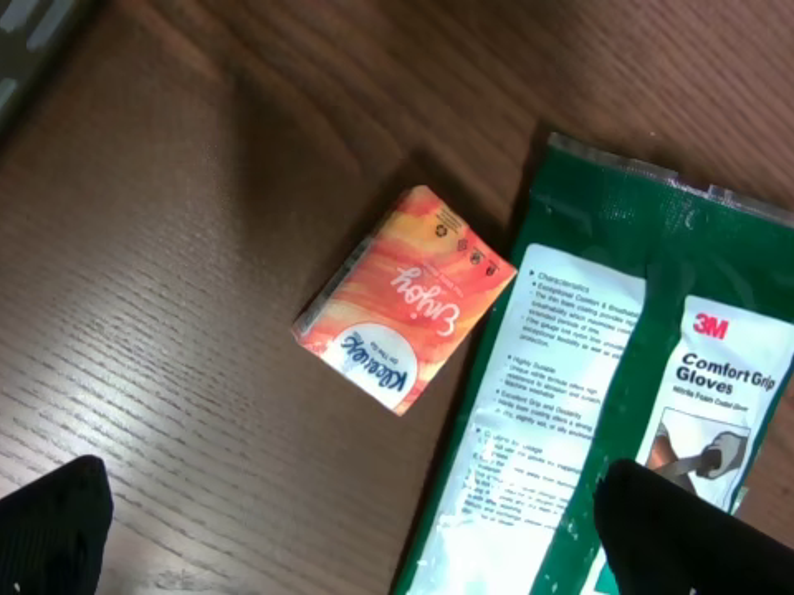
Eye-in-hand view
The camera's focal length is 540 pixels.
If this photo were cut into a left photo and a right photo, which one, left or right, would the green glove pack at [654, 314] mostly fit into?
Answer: Right
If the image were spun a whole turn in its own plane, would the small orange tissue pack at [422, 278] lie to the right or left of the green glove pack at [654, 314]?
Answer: Left
